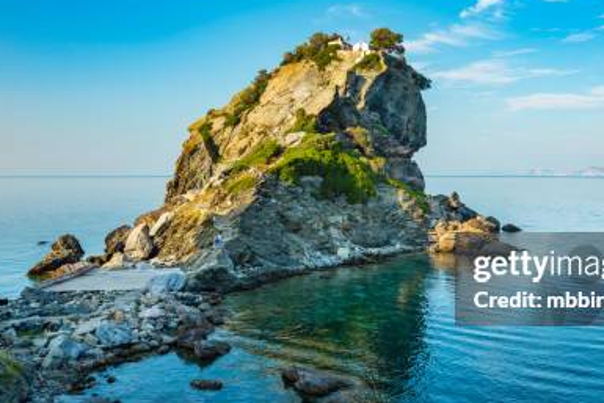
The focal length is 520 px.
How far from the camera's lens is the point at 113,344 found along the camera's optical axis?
3772cm

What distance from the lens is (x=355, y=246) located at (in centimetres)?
7803

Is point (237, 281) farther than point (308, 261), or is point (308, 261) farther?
point (308, 261)

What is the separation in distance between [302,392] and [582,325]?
23.5 metres

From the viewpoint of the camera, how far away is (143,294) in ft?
173

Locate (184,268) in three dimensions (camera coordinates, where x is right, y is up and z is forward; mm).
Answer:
(-12974, -7586, 61760)

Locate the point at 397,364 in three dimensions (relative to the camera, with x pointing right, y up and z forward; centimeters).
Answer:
(600, -1012, 3247)

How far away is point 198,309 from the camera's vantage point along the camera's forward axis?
47.7 m

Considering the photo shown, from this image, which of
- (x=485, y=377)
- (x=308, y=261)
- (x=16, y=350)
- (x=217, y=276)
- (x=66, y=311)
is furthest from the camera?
(x=308, y=261)

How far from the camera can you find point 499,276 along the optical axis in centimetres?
5876

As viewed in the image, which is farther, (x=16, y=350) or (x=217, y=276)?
(x=217, y=276)

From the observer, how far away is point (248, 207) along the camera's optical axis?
70.6 metres

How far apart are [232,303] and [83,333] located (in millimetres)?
15459

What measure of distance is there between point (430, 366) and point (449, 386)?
11.5 ft

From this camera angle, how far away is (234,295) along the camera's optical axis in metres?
55.1

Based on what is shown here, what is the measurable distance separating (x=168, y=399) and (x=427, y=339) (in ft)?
59.3

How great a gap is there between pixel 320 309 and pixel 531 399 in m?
23.9

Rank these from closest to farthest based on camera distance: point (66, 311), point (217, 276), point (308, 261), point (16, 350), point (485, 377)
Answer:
point (485, 377) → point (16, 350) → point (66, 311) → point (217, 276) → point (308, 261)

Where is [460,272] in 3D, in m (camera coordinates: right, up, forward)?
(19.76, -8.87, 63.62)

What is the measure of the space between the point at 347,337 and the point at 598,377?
17.0 m

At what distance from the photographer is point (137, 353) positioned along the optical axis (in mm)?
36848

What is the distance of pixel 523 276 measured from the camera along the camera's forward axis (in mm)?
57922

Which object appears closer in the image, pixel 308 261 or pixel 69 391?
pixel 69 391
